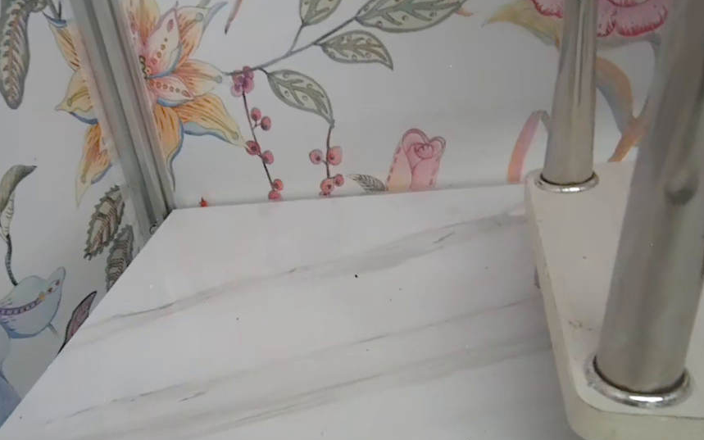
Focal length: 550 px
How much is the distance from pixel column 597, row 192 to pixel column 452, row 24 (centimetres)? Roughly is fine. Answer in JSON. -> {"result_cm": 24}
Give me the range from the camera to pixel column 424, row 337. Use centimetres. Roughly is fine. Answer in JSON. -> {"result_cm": 35}
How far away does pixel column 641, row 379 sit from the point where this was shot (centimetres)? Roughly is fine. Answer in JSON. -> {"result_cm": 20}
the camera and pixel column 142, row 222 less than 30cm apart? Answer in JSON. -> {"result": false}
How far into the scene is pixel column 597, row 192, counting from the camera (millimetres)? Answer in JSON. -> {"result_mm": 340}
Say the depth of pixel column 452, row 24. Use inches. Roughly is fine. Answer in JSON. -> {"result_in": 21}
